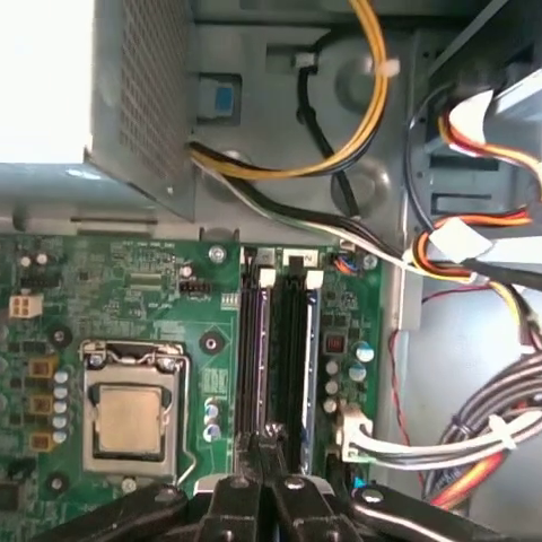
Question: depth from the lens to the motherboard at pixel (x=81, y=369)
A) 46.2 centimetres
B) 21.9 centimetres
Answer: B

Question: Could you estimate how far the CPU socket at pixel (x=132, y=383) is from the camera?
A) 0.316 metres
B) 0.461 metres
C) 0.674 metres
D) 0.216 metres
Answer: D

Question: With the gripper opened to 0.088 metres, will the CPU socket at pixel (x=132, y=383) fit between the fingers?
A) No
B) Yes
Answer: B

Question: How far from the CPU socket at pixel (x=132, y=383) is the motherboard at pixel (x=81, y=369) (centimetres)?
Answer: 2.7 centimetres

